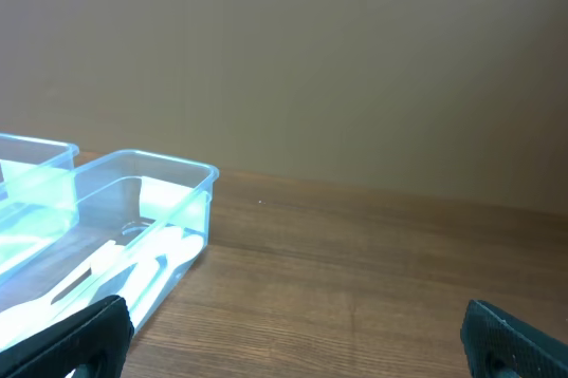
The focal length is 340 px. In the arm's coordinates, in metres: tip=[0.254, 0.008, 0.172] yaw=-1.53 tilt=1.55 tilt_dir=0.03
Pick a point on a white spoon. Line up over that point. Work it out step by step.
White spoon: pixel (4, 327)
Going straight down, the gripper lands: below the image
Gap right in the image ≈ -0.222 m
Gap up in the image ≈ 0.134 m
Image right, in the arm's axes = (cos(yaw), sin(yaw)) = (cos(-1.53), sin(-1.53)) = (0.041, -0.999)
Image up, in the arm's axes = (-sin(yaw), cos(yaw)) = (0.999, 0.041)
Move = gap right · image right + gap up · image up = -0.222 · (0.041, -0.999) + 0.134 · (0.999, 0.041) = (0.125, 0.227) m
New position = tip + move = (0.254, 0.008) + (0.125, 0.227) = (0.379, 0.235) m
Length of the move = √(0.125² + 0.227²) = 0.259 m
Lined up before the move (within 0.02 m)? 0.259 ≥ 0.02, so no
